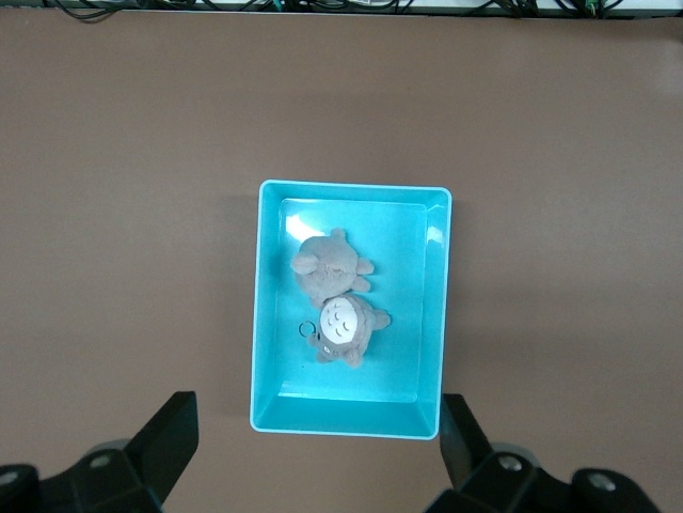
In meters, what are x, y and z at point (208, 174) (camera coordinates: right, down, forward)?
(-0.204, -0.129, 0.619)

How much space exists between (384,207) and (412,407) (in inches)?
11.79

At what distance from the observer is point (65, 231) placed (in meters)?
0.62

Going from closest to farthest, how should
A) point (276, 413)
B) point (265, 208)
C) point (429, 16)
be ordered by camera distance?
point (265, 208), point (276, 413), point (429, 16)

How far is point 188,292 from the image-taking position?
24.55 inches

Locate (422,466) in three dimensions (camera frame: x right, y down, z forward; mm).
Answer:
(118, 313, 628)

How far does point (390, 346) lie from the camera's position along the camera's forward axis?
0.63 m

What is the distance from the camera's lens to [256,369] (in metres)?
0.53

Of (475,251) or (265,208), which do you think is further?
(475,251)

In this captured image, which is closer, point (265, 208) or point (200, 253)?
point (265, 208)

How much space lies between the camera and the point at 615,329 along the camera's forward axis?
0.62m

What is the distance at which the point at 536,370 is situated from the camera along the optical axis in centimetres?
62.4

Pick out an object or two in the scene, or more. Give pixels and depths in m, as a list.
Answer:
- plush toys (336, 297): 0.564 m

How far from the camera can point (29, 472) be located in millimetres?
106

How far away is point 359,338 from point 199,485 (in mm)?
352

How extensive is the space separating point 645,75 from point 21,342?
3.358ft

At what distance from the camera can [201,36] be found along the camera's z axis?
24.20 inches

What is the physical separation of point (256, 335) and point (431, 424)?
0.26m
